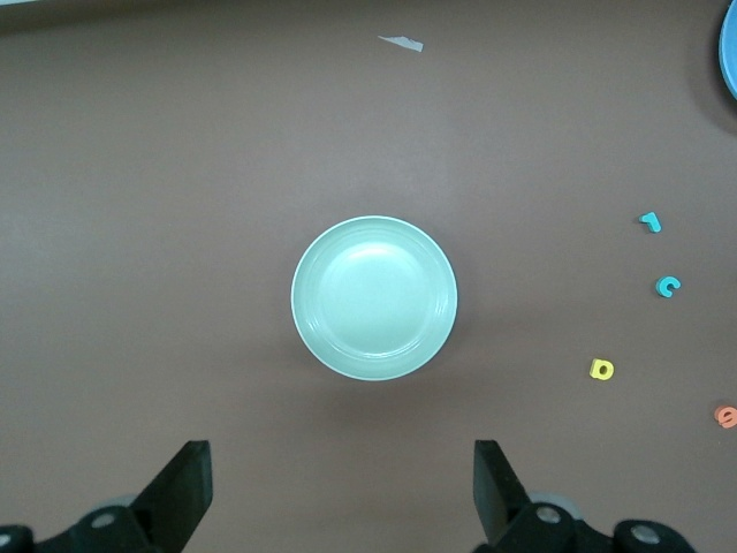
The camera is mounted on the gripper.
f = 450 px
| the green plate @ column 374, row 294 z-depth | 0.545 m. |
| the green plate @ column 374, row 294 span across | 0.196 m. |
